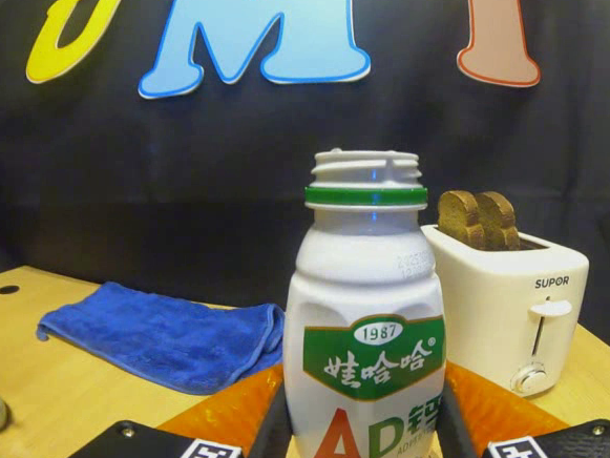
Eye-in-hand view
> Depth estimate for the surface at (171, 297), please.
Around 478 millimeters
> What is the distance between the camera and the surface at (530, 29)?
Around 359 millimeters
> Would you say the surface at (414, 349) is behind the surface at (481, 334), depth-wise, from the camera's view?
No
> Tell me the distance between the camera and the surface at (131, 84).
Around 448 millimeters
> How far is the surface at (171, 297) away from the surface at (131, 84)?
Around 387 millimeters
